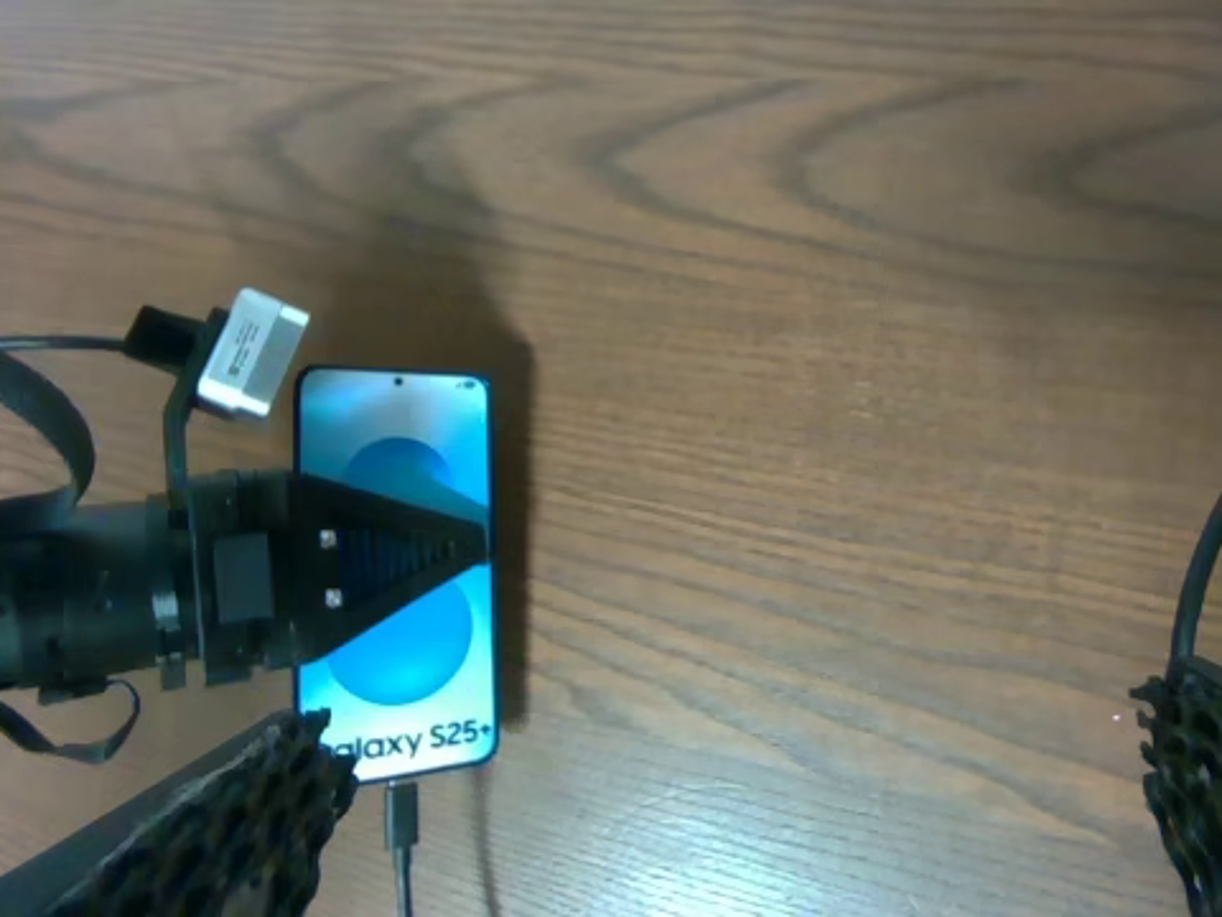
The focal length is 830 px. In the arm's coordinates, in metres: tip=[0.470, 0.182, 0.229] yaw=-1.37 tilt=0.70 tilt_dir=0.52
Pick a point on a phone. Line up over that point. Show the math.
Phone: at (395, 436)
Where the gripper would land: (864, 683)
Offset right in the picture ≈ -0.176 m
Offset up in the picture ≈ 0.093 m
Picture right, in the arm's axes = (cos(yaw), sin(yaw)) = (cos(-1.37), sin(-1.37)) = (0.199, -0.980)
Picture up, in the arm's axes = (-sin(yaw), cos(yaw)) = (0.980, 0.199)
Move = offset right · picture right + offset up · picture up = -0.176 · (0.199, -0.980) + 0.093 · (0.980, 0.199) = (0.056, 0.191) m
Target = tip + move = (0.470, 0.182) + (0.056, 0.191) = (0.526, 0.373) m
Length of the move = √(0.056² + 0.191²) = 0.199 m
Lined up already (within 0.02 m)? 0.199 ≥ 0.02, so no
